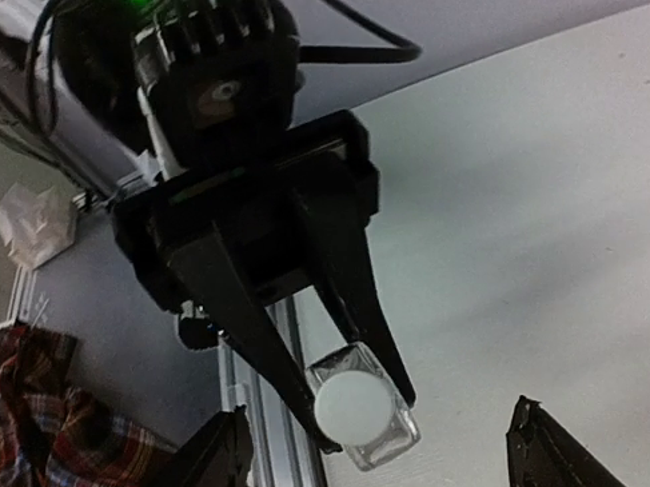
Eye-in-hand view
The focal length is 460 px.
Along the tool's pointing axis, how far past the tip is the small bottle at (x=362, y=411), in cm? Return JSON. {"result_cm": 2}
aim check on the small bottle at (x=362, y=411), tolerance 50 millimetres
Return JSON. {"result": true}
